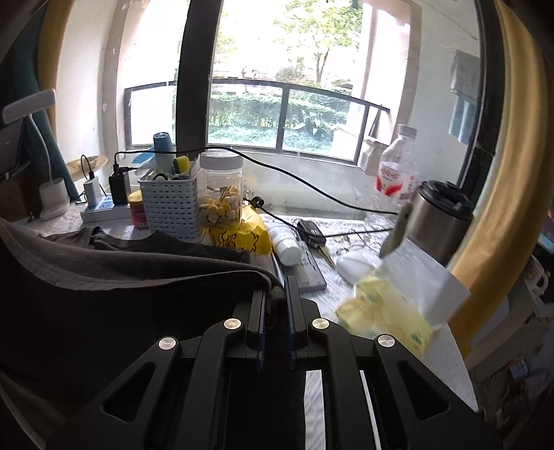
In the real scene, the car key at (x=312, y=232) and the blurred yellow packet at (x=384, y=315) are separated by 19.3 centimetres, point to point.
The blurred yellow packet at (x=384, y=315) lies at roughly 19.7 centimetres from the camera.
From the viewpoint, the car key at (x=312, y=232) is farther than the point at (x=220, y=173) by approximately 7.6 centimetres.
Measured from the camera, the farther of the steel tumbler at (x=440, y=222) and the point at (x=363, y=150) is the point at (x=363, y=150).
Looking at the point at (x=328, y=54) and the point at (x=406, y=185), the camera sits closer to the point at (x=406, y=185).
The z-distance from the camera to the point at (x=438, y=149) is 153.2 centimetres.
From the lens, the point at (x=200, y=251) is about 28.1 centimetres away.
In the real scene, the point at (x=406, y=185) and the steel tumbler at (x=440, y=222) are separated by 11.5 centimetres, point to point.
